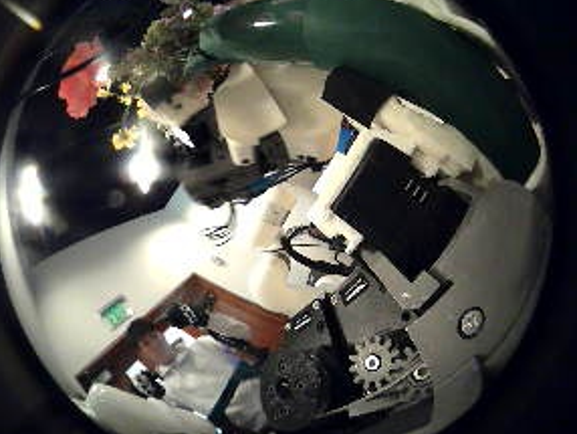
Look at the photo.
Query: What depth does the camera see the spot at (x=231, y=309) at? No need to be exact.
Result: Around 4 ft
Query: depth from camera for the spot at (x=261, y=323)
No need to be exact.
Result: Around 4 ft
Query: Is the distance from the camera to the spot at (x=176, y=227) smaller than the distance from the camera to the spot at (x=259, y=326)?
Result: No
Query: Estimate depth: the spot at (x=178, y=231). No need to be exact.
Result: Around 6 ft
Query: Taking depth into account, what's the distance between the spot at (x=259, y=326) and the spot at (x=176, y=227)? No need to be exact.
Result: Around 6 ft
